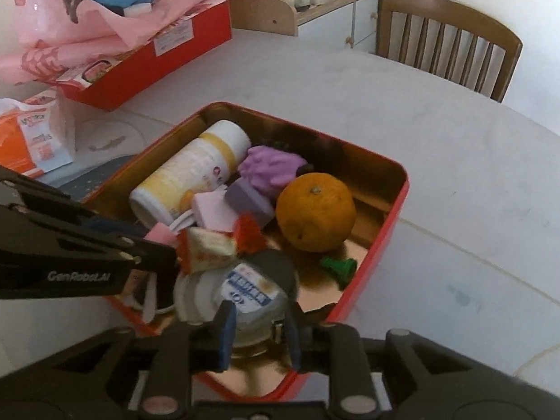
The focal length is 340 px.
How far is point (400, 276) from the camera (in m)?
0.234
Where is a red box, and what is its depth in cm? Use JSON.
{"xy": [160, 58], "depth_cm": 43.8}
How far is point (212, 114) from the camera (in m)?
0.283
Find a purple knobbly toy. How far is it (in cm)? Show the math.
Location: (270, 164)
Endpoints: (254, 188), (283, 151)
Size in pixels = √((283 − 254)² + (188 − 151)²) = 47 px
Real size ≈ 3.5 cm
Distance from the camera = focal length × real size ÷ size in pixels = 340 × 3.5 ÷ 47 = 25.3 cm
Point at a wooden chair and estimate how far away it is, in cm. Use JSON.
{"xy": [448, 45], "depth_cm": 79.2}
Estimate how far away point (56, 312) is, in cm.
23.4
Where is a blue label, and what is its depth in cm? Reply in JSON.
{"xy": [255, 294], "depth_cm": 18.6}
